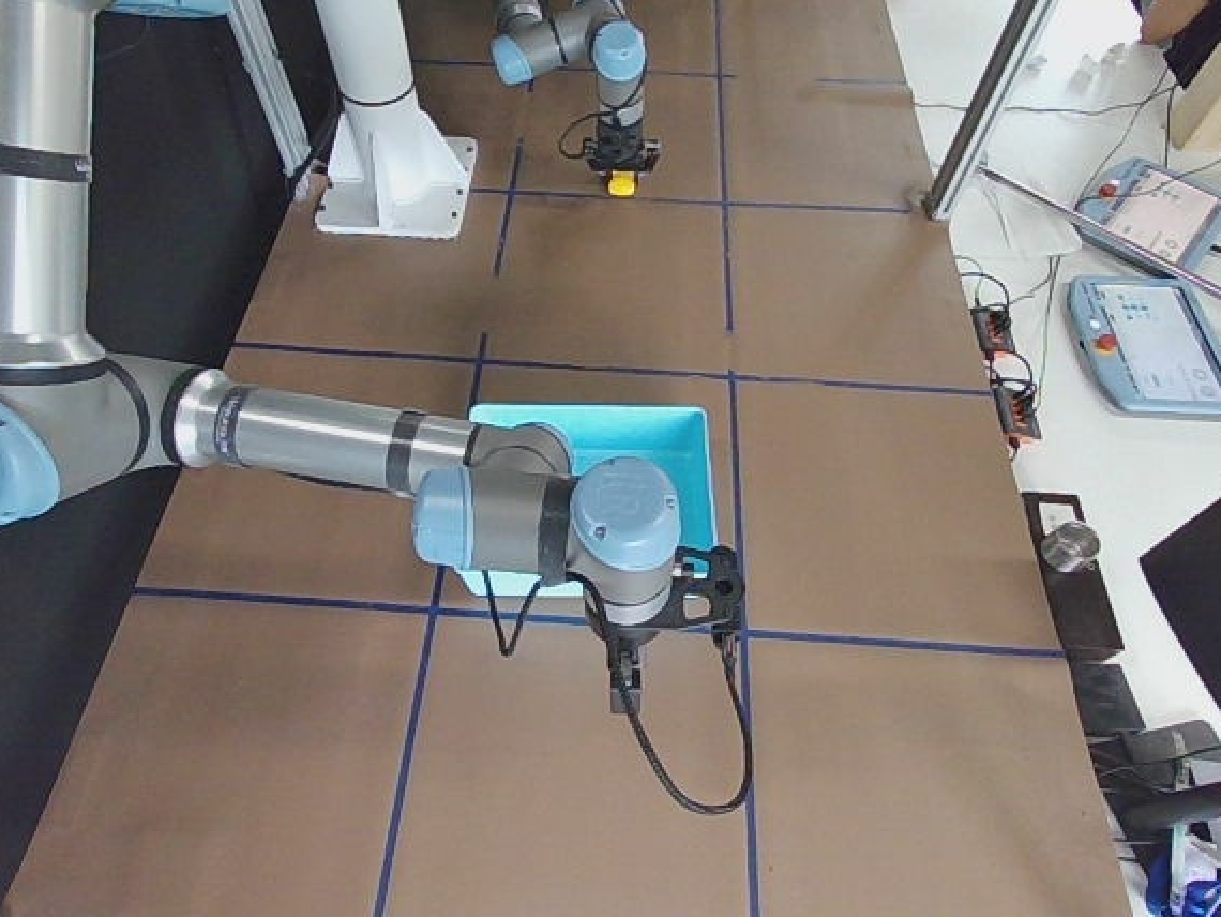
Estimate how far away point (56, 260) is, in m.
0.590
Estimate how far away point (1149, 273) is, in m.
1.489
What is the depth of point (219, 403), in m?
0.719
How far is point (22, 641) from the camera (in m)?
0.975
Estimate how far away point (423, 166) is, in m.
1.419
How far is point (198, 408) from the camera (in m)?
0.717
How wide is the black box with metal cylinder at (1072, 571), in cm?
8.7
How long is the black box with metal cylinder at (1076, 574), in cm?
22.6
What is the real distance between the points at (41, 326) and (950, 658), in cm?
102.4
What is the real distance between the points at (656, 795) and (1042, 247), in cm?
126.6
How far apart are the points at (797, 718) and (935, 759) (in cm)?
15.8
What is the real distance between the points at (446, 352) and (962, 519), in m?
0.800
